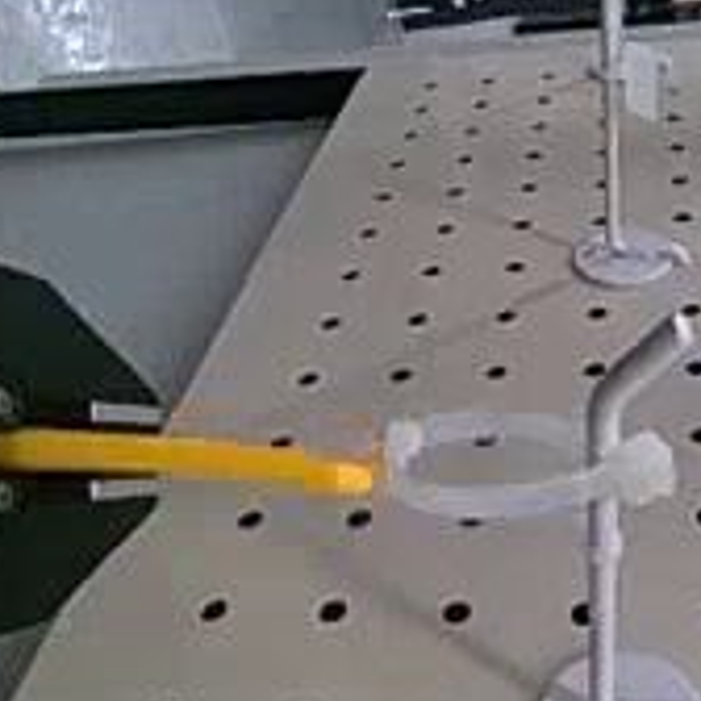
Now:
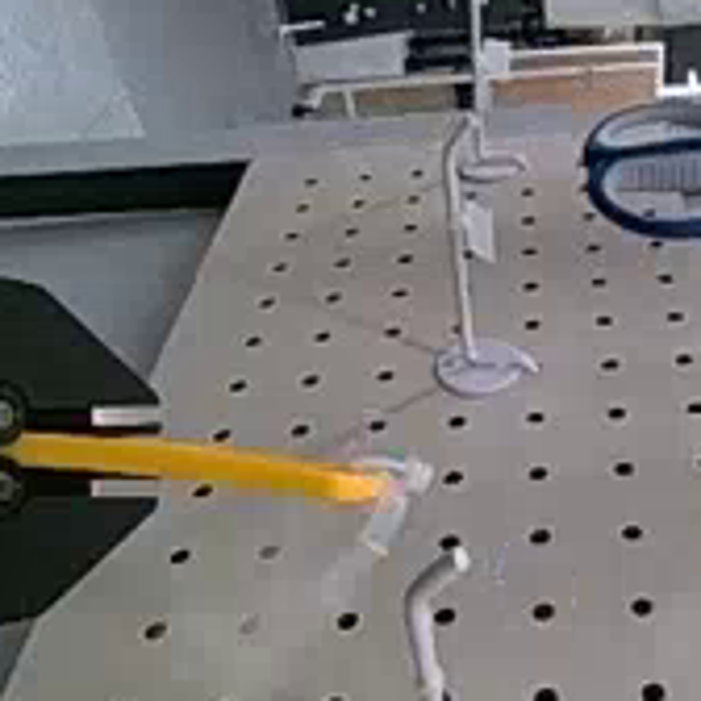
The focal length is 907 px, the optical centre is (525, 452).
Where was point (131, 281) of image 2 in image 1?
[235, 189]
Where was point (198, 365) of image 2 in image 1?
[305, 258]
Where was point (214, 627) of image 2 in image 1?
[318, 520]
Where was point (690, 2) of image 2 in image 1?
out of view
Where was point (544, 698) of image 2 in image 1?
out of view
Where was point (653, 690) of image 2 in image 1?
out of view
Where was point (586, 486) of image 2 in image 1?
out of view
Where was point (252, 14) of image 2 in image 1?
out of view
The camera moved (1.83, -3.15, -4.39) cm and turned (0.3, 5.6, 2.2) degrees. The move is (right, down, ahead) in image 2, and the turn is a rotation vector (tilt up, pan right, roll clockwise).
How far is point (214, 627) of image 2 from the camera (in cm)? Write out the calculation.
Match in image 1: (318, 520)
Lens distortion: small
With the camera's turn undone = (318, 520) rotated by (-0.3, -5.6, -2.2) degrees = (225, 537)
Disparity in y = 537 - 627 = -90 px
Pixels from centre = 537 - 452 = 85 px
Depth = (focal length * move down - pixels from centre * move ahead) / disparity = (907 * (-3.15) - 85 * (-4.39)) / (-90) = (-2857.05 - (-373.15)) / (-90) = -2483.9 / (-90) = 27.6 cm
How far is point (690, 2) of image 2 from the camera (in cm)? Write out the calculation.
Match in image 1: out of view, so can't triangulate
Estimated depth ≈ 39.7 cm
